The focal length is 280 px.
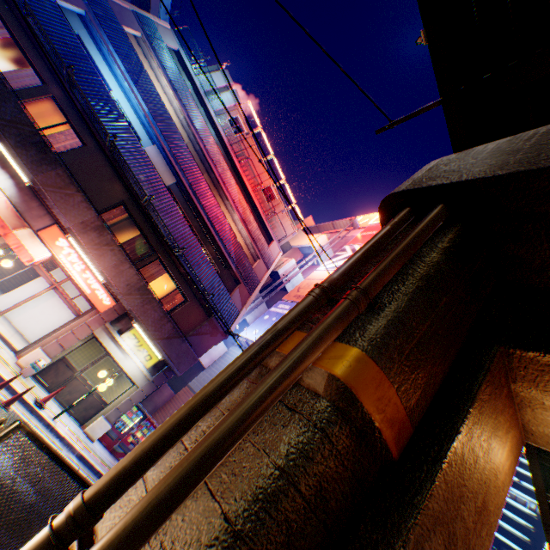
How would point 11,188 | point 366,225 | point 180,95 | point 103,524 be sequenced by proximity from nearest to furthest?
point 103,524 → point 11,188 → point 180,95 → point 366,225

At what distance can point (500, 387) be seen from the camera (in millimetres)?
2805

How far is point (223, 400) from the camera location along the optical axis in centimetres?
276

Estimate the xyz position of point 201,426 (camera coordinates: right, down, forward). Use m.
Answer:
(-0.69, 1.42, 2.58)

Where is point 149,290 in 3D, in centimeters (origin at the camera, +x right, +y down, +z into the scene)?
(-571, 72, 1247)

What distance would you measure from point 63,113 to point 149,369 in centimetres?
1218

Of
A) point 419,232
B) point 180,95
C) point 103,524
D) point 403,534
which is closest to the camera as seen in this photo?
point 403,534

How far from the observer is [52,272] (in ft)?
45.7

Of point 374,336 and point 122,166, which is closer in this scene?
point 374,336

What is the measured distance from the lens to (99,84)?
39.5 feet

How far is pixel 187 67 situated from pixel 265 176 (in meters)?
9.39

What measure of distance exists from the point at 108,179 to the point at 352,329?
14.0 m

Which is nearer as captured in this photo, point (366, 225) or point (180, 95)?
point (180, 95)

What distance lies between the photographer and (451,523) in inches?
87.2

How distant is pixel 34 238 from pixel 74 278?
2055mm

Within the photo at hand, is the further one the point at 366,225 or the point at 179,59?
the point at 366,225

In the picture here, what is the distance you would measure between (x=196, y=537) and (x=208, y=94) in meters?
25.4

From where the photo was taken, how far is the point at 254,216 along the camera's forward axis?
23812 millimetres

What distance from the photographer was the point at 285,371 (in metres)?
2.18

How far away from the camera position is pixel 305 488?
1.88 metres

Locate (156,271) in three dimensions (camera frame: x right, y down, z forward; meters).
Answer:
(-6.11, -0.20, 14.22)

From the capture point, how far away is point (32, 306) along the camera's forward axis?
13.5m

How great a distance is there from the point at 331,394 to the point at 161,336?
12.2 metres
